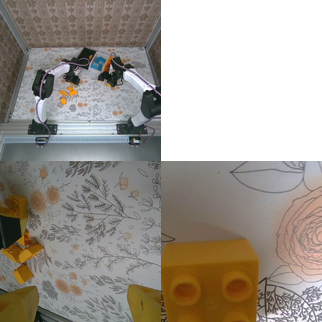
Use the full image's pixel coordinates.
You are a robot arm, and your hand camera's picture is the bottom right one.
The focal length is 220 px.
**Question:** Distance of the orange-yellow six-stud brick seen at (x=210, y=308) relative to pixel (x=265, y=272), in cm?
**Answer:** 3.1 cm

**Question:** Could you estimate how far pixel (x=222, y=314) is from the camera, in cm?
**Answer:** 7.6 cm

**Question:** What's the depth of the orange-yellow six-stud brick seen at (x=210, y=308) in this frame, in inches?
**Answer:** 2.9 in

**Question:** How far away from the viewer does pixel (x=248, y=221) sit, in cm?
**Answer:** 8.5 cm

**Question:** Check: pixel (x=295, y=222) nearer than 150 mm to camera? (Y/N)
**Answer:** Y

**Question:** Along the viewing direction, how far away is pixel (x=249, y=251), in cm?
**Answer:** 7.6 cm

